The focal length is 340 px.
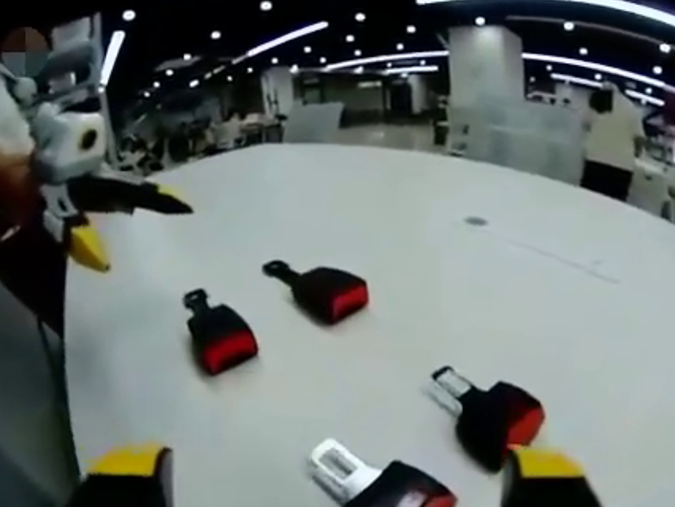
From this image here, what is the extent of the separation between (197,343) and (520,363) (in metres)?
0.28

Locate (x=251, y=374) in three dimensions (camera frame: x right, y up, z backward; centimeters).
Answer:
(-7.1, -9.8, -25.4)

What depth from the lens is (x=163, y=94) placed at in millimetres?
4946

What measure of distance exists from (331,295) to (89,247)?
0.22 meters

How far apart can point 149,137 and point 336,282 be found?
5859 millimetres

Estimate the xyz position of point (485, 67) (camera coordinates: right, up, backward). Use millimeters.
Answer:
(2358, 3075, -4383)

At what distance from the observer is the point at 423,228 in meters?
0.51

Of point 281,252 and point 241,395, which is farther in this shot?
point 281,252

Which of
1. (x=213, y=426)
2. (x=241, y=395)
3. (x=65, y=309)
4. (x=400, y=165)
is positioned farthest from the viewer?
(x=400, y=165)

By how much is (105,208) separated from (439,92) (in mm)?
5911

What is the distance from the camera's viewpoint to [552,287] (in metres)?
0.34

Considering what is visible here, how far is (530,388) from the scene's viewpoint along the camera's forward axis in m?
0.21

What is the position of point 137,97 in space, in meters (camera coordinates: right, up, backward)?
(-3.433, 2.929, -4.675)

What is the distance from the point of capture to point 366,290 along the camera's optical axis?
319mm

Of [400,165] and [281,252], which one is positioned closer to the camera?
[281,252]

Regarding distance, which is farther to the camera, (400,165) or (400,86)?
(400,86)

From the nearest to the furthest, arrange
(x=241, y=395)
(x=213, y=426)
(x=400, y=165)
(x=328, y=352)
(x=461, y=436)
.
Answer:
1. (x=461, y=436)
2. (x=213, y=426)
3. (x=241, y=395)
4. (x=328, y=352)
5. (x=400, y=165)

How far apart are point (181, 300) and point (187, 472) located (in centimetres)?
23.6

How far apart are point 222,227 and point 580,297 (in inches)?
22.68

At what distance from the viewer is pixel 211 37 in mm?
4522

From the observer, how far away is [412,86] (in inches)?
208.23

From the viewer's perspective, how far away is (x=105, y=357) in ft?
0.91

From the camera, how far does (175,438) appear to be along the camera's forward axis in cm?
19.5
